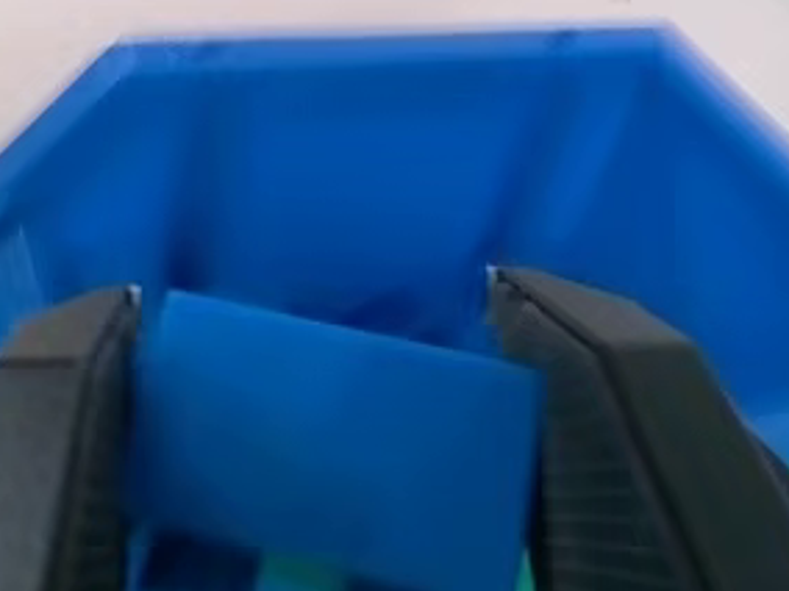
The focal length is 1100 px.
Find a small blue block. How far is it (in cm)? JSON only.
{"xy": [359, 456], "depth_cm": 8.3}
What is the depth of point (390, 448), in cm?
8.3
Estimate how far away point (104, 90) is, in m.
0.208
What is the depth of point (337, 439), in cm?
8.4
